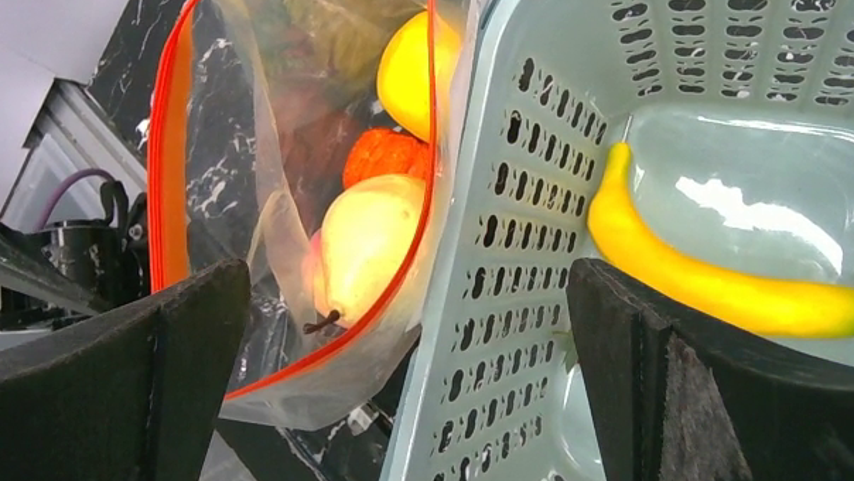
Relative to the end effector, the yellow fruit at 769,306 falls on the right.
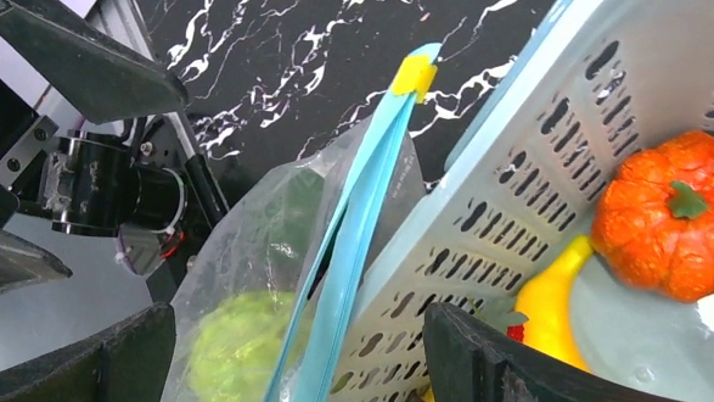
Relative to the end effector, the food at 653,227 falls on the right.
